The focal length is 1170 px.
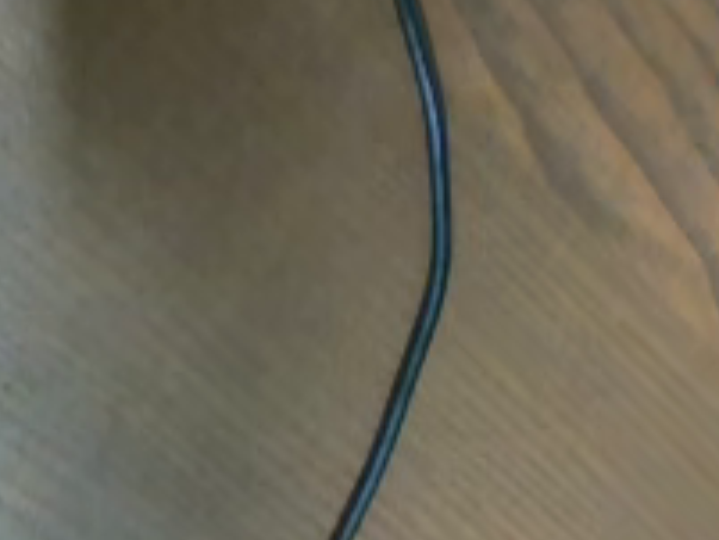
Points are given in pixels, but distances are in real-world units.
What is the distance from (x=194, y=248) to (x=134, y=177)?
0.066ft

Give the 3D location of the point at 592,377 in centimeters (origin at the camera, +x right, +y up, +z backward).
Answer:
(5.8, -2.7, -28.9)

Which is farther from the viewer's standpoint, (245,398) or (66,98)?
(245,398)

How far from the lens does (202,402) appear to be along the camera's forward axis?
0.843 feet

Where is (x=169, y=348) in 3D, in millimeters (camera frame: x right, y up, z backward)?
(-41, -17, -252)

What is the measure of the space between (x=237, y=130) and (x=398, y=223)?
0.141 feet

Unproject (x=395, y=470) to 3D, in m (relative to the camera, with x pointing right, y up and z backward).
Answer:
(0.009, -0.048, -0.276)

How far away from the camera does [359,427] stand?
271 mm

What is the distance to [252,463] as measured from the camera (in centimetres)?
26.4

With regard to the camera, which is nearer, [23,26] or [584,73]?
[23,26]

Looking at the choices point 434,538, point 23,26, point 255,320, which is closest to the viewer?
point 23,26

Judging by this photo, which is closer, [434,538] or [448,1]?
[448,1]

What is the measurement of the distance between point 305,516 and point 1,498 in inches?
2.69

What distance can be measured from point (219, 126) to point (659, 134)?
109 mm

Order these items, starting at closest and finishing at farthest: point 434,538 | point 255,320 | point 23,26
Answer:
point 23,26 → point 255,320 → point 434,538

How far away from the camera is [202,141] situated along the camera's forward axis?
0.245 m

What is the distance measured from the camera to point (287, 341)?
26.1cm

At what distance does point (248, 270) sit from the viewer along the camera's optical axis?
254mm

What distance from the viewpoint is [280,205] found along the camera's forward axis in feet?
0.832

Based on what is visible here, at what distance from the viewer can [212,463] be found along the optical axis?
0.260 metres

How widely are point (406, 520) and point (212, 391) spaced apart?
0.196 ft

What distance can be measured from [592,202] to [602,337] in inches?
1.37

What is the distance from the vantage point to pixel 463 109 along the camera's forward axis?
0.263 m
